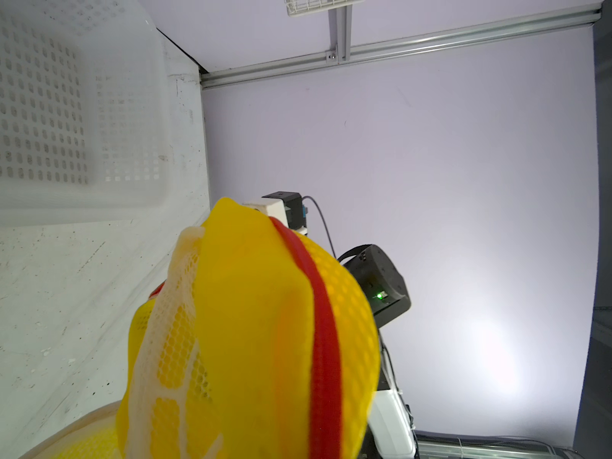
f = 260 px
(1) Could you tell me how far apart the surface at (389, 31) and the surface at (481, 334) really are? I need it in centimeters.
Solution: 74.9 centimeters or so.
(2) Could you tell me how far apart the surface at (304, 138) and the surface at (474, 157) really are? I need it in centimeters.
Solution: 43.6 centimeters or so.
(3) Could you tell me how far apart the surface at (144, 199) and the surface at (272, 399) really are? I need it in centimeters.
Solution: 38.4 centimeters or so.
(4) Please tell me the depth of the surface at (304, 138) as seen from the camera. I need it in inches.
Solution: Somewhere near 28.3 inches.
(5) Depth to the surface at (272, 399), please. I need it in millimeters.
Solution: The surface at (272, 399) sits about 64 millimeters away.
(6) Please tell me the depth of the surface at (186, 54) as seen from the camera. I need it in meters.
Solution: It's about 0.624 meters away.
